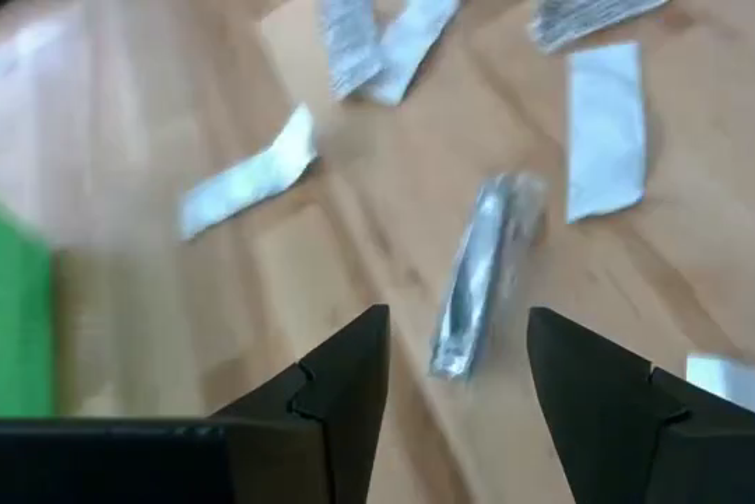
Query: What direction, left or right, puts the gripper in line with the long silvery packet located at <483, 280>?
Result: Right.
Query: How far forward along the approach axis does the long silvery packet located at <483, 280> sit relative to the gripper's fingertips in m?
Result: 0.061 m.
